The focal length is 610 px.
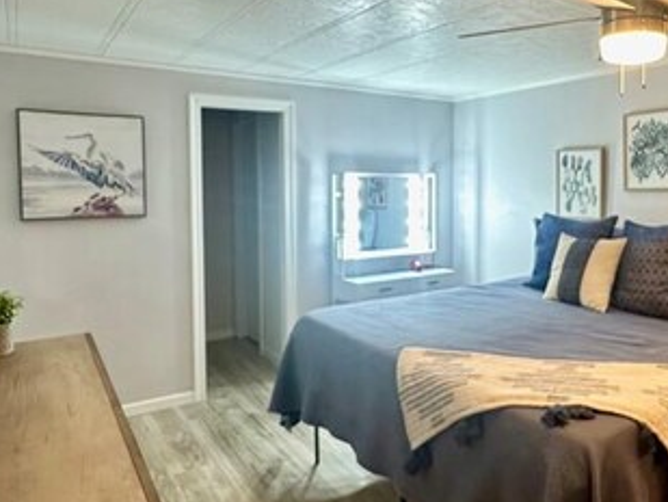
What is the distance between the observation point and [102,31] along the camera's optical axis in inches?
133

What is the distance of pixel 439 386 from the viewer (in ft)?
7.00

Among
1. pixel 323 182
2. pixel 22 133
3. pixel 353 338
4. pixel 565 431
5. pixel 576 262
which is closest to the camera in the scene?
pixel 565 431

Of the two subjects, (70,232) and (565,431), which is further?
(70,232)

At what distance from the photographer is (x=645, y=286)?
9.60ft

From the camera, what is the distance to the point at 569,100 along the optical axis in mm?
4082

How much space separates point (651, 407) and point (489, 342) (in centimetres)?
90

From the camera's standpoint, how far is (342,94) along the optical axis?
4760 millimetres

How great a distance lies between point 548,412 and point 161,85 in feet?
11.0

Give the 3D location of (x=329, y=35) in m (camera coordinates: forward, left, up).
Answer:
(3.16, 0.00, 1.12)

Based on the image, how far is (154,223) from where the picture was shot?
4287mm

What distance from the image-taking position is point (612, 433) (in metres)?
1.66

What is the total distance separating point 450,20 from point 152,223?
2442mm

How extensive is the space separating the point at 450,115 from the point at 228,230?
239cm

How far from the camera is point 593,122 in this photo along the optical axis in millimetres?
3908

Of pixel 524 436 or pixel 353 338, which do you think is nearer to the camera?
pixel 524 436

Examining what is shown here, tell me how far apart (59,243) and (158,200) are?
60 cm

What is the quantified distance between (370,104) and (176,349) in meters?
2.29

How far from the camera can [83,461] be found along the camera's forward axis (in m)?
1.64

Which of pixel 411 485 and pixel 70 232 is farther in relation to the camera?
pixel 70 232

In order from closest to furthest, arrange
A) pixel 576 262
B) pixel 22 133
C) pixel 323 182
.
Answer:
pixel 576 262, pixel 22 133, pixel 323 182

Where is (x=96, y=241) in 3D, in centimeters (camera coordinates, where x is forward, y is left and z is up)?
(415, 140, 8)

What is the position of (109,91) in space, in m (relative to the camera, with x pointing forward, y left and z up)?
(4.08, 1.33, 1.00)
